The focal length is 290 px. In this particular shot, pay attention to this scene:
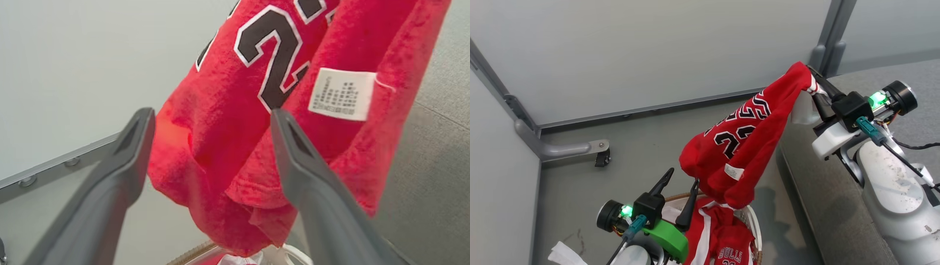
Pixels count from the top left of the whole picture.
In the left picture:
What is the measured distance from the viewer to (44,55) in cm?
47.8

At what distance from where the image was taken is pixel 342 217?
0.07m

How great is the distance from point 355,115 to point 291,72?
4.8 centimetres

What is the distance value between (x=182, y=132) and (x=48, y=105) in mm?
468

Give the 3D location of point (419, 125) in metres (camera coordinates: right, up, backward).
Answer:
(0.231, 0.010, -0.381)

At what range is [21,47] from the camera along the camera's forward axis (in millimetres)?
446

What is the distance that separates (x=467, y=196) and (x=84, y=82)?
24.90 inches

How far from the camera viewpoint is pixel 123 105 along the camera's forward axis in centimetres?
64.8

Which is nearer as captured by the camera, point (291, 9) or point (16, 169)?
point (291, 9)

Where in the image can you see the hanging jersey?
(335, 15)

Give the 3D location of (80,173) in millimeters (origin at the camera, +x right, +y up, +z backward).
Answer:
(-374, -99, -676)

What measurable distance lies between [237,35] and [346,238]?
13.2 centimetres

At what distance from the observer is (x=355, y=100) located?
0.15 metres

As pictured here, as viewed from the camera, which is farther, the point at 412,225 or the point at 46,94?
the point at 46,94

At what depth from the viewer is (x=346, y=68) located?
145 millimetres

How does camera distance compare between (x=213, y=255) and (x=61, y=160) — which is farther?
(x=61, y=160)

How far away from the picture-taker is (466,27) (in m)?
0.47

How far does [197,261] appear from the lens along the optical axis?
1.352ft
